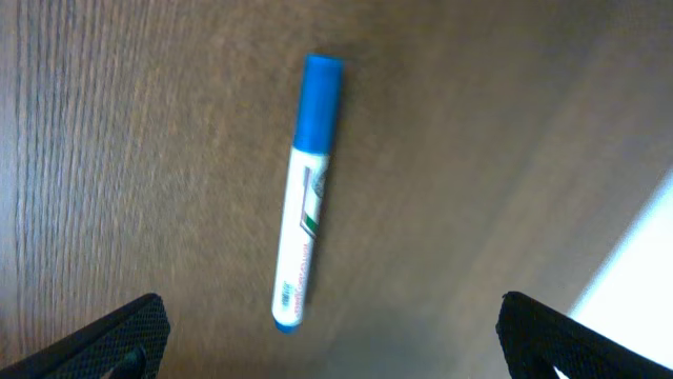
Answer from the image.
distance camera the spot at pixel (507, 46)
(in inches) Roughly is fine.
7 inches
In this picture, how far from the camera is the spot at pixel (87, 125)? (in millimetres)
128 millimetres
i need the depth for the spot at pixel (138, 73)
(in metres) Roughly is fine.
0.13 metres
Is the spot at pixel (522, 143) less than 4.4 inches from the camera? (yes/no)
no
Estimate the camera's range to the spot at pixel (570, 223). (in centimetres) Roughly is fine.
25 centimetres
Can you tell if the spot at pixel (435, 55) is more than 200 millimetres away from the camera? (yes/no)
no
